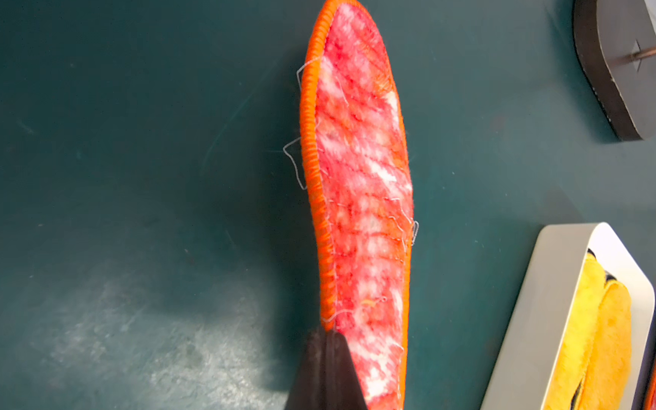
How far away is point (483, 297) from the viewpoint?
0.217 meters

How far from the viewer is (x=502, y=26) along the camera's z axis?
0.209 m

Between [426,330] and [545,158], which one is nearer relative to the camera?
[426,330]

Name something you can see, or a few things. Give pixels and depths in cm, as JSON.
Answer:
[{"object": "red insole", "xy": [360, 181], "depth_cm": 11.3}]

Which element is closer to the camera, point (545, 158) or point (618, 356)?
point (545, 158)

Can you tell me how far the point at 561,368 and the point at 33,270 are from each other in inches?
14.16

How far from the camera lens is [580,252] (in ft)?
0.706

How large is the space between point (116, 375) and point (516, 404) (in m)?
0.269

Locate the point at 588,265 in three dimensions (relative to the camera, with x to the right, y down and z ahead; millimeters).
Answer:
(243, 53, 237)

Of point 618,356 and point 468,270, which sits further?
point 618,356

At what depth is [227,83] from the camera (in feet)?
0.409

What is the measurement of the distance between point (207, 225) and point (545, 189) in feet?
0.984

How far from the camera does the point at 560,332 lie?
204 millimetres

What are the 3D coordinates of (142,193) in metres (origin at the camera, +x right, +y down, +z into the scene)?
(-0.081, -0.005, 0.112)

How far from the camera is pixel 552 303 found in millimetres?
218

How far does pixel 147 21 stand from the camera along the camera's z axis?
4.33 inches

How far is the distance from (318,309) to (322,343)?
0.066 m

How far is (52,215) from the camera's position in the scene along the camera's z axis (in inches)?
3.92
